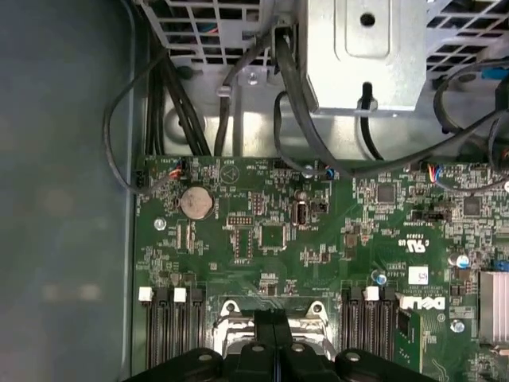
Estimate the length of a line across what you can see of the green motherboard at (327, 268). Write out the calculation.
Real span ≈ 23.1 cm
Endpoints: (134, 263), (498, 274)
Apparent span = √((498 − 134)² + (274 − 263)²) = 364 px
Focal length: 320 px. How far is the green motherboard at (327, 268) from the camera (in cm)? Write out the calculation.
Depth = focal length × real span / apparent span = 320 × 23.1 / 364 = 20.3 cm
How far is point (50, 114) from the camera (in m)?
0.120
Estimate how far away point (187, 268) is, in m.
0.202
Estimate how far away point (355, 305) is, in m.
0.199
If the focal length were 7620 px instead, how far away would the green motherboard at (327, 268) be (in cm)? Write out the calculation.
Depth = focal length × real span / apparent span = 7620 × 23.1 / 364 = 483.6 cm
